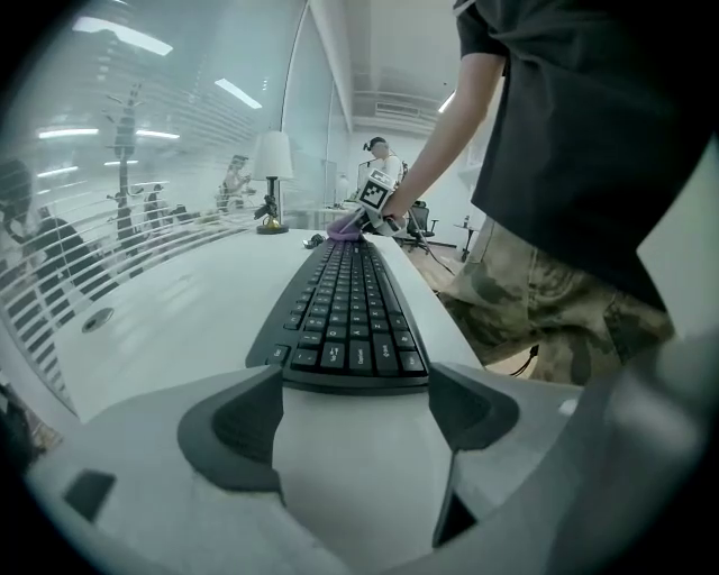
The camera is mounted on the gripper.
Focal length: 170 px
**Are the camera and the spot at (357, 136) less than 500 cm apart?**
Yes

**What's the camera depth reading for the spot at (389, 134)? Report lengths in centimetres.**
Around 310.0 cm

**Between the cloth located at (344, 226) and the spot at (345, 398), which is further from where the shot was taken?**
The cloth located at (344, 226)

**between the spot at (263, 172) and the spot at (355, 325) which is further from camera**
The spot at (263, 172)

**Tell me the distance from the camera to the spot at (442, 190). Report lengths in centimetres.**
Around 366.1 cm

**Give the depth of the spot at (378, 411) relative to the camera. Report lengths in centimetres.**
Around 10.1 cm

